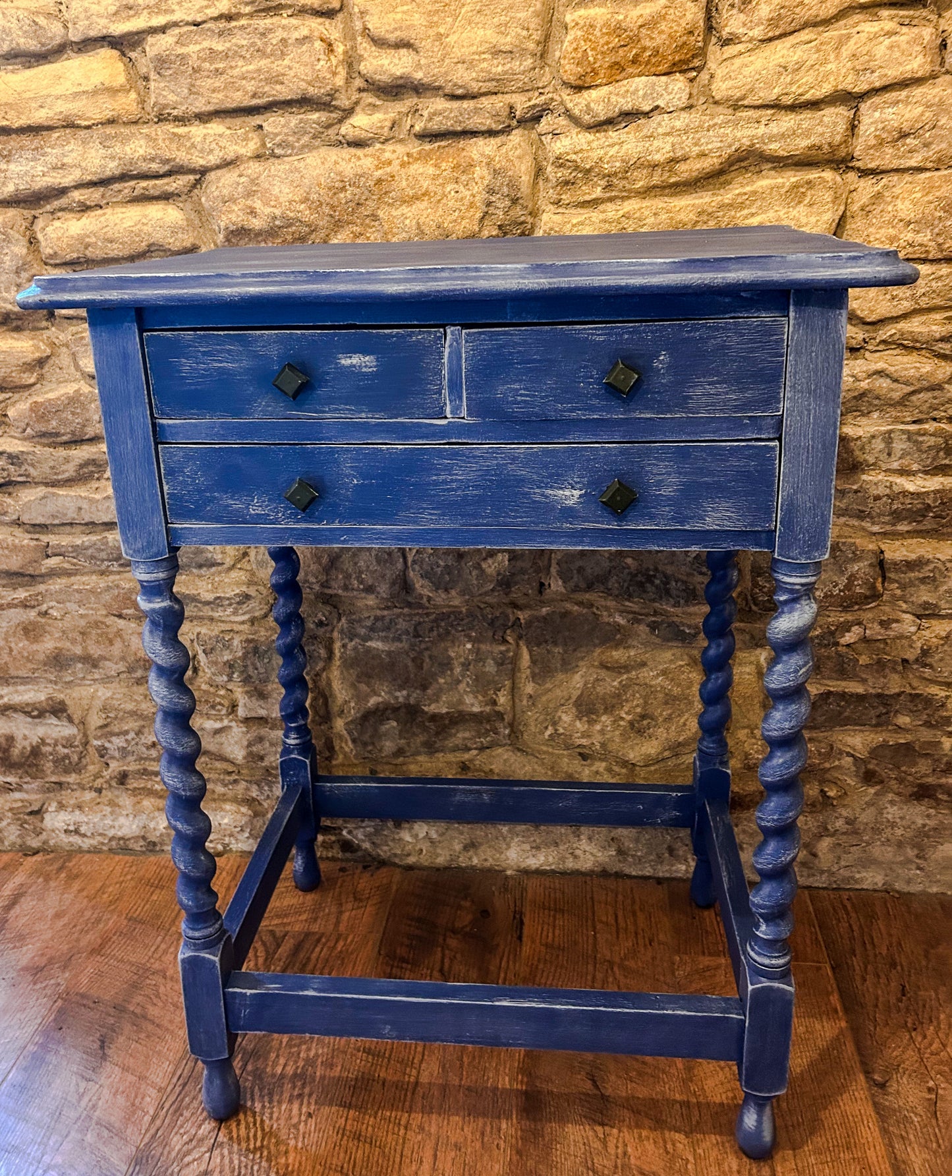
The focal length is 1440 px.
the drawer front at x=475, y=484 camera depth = 1102 millimeters
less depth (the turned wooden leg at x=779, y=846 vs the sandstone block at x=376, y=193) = the turned wooden leg
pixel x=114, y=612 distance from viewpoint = 1566 millimeters
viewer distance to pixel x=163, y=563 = 1156 millimeters
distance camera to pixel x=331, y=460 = 1113 millimeters
